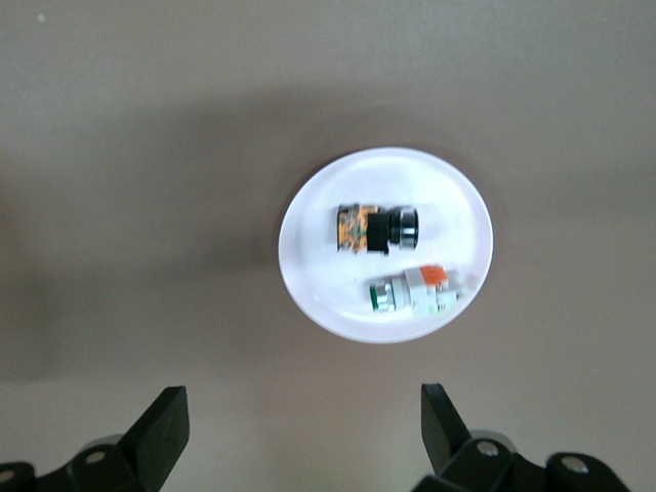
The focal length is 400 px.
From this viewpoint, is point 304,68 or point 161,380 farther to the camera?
point 161,380

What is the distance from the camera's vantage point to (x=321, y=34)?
0.966ft

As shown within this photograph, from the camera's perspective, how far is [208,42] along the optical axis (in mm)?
298

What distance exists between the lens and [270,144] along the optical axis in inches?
12.95

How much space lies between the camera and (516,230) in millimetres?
355

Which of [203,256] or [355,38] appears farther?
[203,256]

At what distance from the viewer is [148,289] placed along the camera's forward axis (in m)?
0.389

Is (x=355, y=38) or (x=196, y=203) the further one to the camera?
(x=196, y=203)

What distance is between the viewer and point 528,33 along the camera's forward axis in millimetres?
291

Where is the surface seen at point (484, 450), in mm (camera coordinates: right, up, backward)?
(40, -53, -103)

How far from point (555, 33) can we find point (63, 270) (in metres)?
0.472

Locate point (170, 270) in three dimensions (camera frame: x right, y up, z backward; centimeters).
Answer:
(-15.3, -2.2, -37.9)

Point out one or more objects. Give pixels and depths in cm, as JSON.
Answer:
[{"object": "white plate", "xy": [451, 205], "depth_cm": 34.3}, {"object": "green cap", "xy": [412, 290], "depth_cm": 34.0}, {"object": "orange switch", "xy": [374, 229], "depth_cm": 32.7}]

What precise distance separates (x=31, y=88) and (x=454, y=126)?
13.43 inches

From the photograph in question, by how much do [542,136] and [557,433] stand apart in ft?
1.134

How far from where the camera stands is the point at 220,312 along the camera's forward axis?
0.398 m

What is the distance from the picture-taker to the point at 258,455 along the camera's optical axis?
0.481 m

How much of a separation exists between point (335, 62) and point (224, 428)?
411 mm
